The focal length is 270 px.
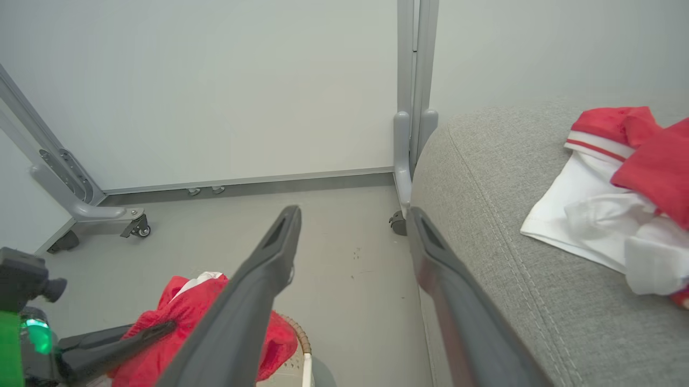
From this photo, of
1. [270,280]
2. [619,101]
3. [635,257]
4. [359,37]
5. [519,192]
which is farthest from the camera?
[359,37]

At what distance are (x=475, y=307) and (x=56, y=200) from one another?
108.4 centimetres

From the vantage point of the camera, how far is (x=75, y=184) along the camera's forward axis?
31.43 inches

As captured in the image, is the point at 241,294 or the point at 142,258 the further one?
the point at 142,258

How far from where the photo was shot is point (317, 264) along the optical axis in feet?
2.148

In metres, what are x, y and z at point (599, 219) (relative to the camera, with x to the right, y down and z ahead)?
(0.166, 0.004, 0.165)

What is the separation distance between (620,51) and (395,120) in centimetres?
52.9

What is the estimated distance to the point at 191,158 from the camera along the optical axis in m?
0.776

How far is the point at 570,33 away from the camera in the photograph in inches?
21.23

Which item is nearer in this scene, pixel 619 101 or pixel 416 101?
pixel 619 101

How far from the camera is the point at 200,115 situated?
69.0 centimetres

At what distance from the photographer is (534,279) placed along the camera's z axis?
185 mm

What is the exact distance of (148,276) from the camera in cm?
67.7

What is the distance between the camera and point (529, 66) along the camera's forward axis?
1.933ft

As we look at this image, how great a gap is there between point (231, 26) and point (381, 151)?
463mm

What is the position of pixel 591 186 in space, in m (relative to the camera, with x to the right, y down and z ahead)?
(0.206, -0.023, 0.212)

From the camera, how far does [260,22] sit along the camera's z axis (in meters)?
0.553

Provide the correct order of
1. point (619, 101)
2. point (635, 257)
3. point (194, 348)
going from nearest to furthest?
point (194, 348)
point (635, 257)
point (619, 101)

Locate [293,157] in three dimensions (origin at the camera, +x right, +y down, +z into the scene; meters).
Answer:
(-0.155, -0.163, 0.766)

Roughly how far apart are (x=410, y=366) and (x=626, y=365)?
386 mm

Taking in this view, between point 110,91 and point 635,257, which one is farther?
point 110,91

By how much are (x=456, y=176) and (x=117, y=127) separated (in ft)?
2.969

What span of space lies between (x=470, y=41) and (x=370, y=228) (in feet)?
1.624
